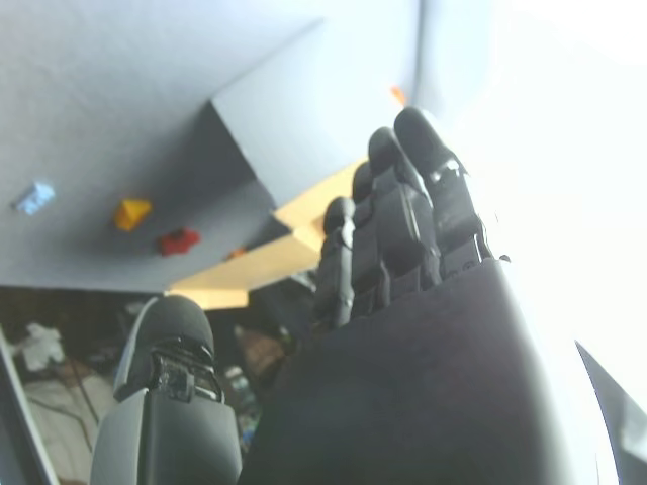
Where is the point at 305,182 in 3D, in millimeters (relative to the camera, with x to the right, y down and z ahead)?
(-36, -68, 297)

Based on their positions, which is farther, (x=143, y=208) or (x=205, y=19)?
(x=143, y=208)

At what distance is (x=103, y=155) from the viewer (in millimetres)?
320

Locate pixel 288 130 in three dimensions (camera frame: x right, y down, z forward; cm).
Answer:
(-5.3, -11.7, 30.7)

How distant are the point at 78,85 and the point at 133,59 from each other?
4.7 centimetres

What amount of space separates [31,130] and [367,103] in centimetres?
27.7

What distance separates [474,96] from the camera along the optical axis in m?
0.43

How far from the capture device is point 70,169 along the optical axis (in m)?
0.31

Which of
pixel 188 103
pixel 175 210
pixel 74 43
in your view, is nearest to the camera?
pixel 74 43

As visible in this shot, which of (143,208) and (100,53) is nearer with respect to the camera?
(100,53)

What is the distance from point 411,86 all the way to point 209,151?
31.5cm

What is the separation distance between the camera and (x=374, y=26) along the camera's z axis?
36.6 centimetres

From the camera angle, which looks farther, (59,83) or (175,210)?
(175,210)

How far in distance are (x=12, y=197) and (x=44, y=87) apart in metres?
0.13

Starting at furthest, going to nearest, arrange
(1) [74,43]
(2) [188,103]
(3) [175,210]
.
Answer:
(3) [175,210], (2) [188,103], (1) [74,43]

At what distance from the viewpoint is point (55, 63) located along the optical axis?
228mm

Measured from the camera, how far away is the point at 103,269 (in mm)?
490

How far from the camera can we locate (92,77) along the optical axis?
251mm

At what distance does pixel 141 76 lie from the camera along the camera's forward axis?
0.893 feet

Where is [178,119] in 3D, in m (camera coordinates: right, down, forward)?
(-0.167, -0.138, 0.331)

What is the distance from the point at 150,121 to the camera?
12.45 inches

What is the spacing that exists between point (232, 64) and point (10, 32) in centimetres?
15.6

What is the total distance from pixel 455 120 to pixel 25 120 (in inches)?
19.22
